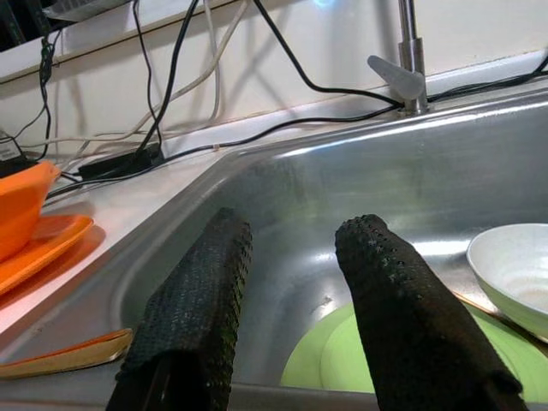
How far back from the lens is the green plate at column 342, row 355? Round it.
32 centimetres
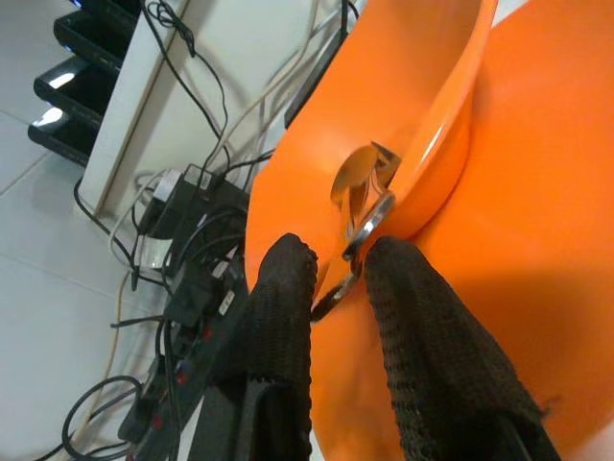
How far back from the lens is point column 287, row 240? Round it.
10 centimetres
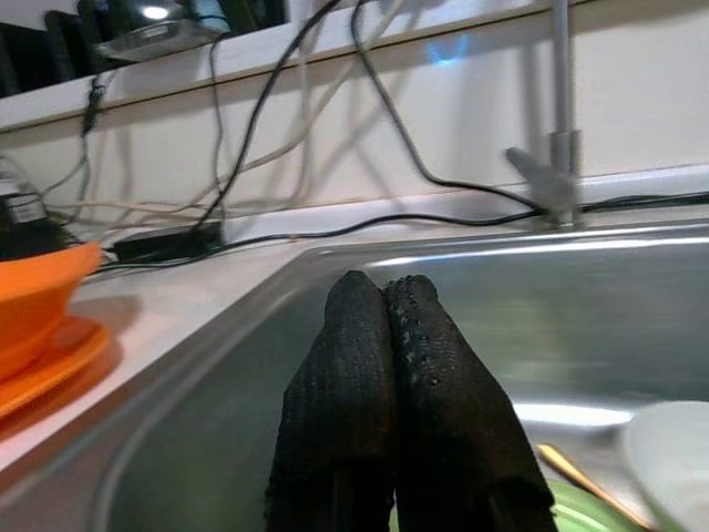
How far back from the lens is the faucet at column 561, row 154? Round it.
41 centimetres
